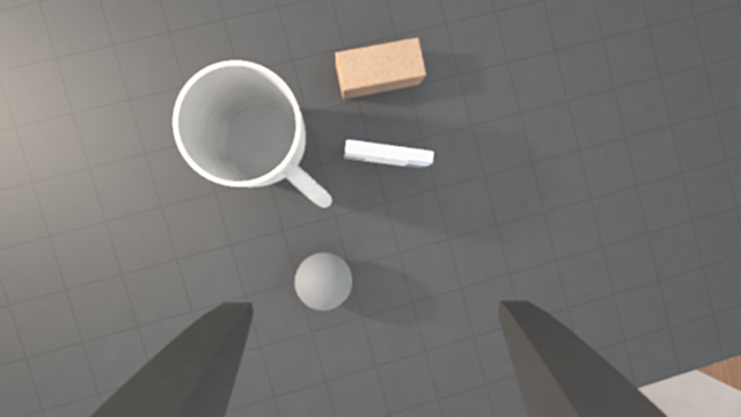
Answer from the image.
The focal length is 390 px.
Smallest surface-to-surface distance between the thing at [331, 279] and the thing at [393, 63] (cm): 12.2 cm
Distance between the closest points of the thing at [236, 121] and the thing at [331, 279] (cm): 3.8 cm
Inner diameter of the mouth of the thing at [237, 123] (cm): 6.7 cm
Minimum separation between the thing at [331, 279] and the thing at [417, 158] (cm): 7.5 cm
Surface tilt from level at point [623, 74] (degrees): 0°
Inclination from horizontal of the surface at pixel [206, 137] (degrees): 86°
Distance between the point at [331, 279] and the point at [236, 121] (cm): 14.2 cm
